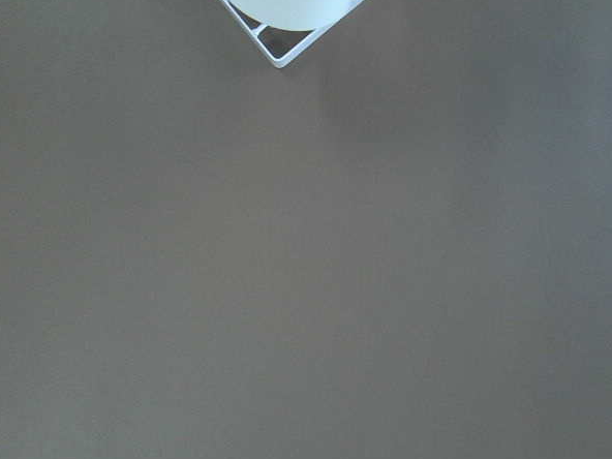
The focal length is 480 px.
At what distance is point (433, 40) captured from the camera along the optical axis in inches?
12.88

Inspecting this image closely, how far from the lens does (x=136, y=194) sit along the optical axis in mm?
332

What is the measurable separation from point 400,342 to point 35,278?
25.6 cm

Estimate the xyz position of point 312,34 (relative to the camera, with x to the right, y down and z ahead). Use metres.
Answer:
(0.005, -0.133, 0.327)

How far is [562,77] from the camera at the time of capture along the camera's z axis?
0.33 m

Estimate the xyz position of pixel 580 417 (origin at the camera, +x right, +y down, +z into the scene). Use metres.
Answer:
(0.189, 0.129, 0.329)

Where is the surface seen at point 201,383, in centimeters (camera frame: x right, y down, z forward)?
(-7.2, 10.6, 33.2)

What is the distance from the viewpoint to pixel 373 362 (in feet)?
1.08

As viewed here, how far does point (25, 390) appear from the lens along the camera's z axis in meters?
0.33

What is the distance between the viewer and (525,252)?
1.076ft

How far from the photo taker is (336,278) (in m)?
0.33

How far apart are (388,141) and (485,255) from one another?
0.10m

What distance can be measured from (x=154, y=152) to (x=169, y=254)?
0.07 m

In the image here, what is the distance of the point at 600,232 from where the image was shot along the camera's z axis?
0.33m

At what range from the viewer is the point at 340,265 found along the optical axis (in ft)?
1.08

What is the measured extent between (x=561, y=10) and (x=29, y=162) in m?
0.38

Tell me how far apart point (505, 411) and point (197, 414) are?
0.693 feet

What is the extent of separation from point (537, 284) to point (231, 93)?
247 mm
